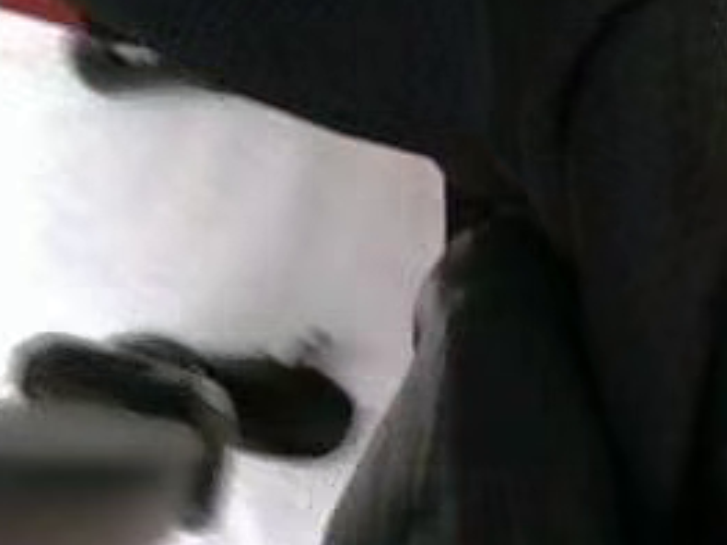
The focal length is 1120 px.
The surface at (294, 37) is less than 12 centimeters from camera, true? Yes or no?
Answer: yes
Which has the larger depth value, the surface at (402, 73) or the surface at (241, 253)? Answer in a sentence.
Answer: In this photo, of the surface at (402, 73) and the surface at (241, 253), the more distant one is the surface at (241, 253).
Is it the surface at (125, 466) or the surface at (216, 12) that's farther from the camera? Answer in a sentence.
Answer: Between the surface at (125, 466) and the surface at (216, 12), the object deeper in the scene is the surface at (125, 466).
i need the depth for the surface at (454, 112)
Measure in cm. Answer in a sentence.
Answer: The surface at (454, 112) appears at a camera distance of 7.8 centimeters.
For the log: distance between the surface at (294, 37) and the surface at (241, 253)? Measure in cm. Answer in a sentence.
Answer: The actual distance between the surface at (294, 37) and the surface at (241, 253) is close to 71.3 centimeters.
Depth estimate for the surface at (402, 29), please. Measure in cm. Answer in a sentence.
Answer: The camera is separated from the surface at (402, 29) by 7.8 centimeters.
